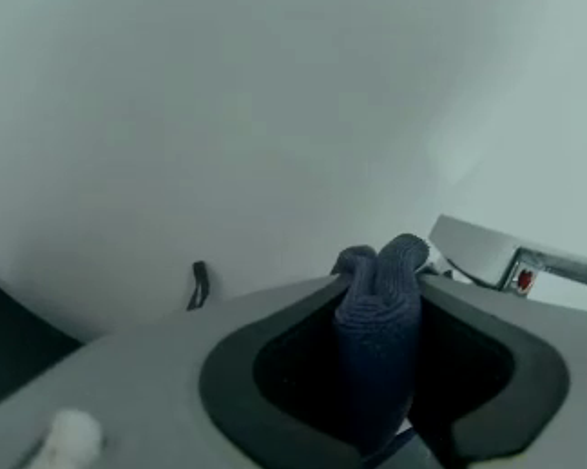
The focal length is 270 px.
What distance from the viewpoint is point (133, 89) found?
0.11 m

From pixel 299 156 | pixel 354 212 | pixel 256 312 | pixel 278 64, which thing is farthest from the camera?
pixel 354 212

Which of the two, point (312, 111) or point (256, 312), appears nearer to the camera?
point (256, 312)

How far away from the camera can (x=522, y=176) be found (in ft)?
0.58

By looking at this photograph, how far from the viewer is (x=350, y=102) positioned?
0.12 metres

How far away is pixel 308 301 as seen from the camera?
0.10m

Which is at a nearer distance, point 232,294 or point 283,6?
point 283,6

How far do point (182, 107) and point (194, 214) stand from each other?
51 millimetres

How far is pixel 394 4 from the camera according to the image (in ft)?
0.33

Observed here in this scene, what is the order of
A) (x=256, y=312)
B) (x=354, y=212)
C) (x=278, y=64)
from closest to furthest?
(x=256, y=312), (x=278, y=64), (x=354, y=212)

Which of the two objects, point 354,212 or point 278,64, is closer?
point 278,64

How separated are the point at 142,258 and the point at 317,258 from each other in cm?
9.3

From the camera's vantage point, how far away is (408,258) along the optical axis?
0.11 m

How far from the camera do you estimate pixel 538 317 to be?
0.202ft

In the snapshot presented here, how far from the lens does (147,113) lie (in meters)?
0.11

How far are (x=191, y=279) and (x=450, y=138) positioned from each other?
175 millimetres

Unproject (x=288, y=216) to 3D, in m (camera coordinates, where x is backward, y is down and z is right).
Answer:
(-0.148, -0.009, -0.003)

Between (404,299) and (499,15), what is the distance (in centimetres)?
19.6

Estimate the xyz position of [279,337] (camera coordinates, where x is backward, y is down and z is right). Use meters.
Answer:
(-0.079, 0.028, -0.004)

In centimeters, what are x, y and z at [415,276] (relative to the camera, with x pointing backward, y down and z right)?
(-10.2, 1.8, 4.6)

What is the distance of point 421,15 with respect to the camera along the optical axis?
106 millimetres

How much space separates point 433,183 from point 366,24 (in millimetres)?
109

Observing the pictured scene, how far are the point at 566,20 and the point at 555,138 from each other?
0.12 m
